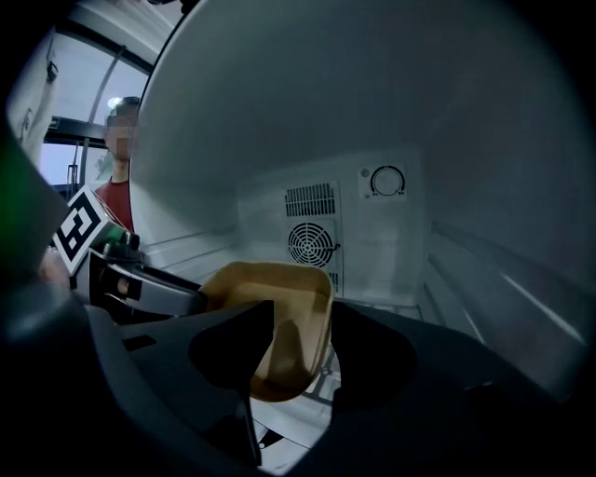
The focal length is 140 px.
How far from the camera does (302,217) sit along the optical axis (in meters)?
0.237

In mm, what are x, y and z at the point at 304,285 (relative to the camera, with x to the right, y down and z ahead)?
(5, 49, 134)

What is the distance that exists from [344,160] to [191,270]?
31.1 centimetres

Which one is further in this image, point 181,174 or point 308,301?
point 181,174

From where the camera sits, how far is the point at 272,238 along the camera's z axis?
0.278m

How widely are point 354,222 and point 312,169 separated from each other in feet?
0.343

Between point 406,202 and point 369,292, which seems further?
point 369,292

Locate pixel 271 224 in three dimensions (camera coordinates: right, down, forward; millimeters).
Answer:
(-54, -23, 272)

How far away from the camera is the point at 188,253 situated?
8.30 inches

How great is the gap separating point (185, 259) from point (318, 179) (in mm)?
263

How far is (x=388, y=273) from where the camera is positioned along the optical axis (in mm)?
186

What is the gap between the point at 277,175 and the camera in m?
0.241

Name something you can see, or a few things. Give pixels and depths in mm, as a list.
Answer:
- dial (386, 182): 164 mm

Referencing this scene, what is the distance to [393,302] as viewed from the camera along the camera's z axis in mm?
185

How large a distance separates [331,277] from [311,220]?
0.103 m

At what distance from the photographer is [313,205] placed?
0.223m

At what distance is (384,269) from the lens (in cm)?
18.9
